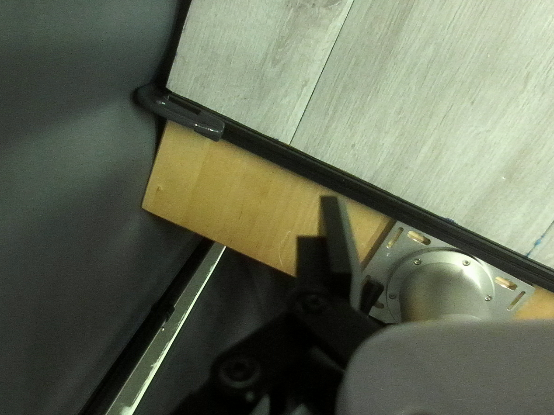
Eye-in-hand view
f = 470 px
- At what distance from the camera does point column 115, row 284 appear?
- roughly 18.2 inches
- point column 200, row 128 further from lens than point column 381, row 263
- no
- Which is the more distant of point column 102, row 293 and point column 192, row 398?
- point column 102, row 293
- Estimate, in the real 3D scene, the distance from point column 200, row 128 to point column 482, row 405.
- roughly 15.9 inches
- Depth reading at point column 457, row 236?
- roughly 21.5 inches
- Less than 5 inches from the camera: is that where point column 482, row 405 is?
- yes
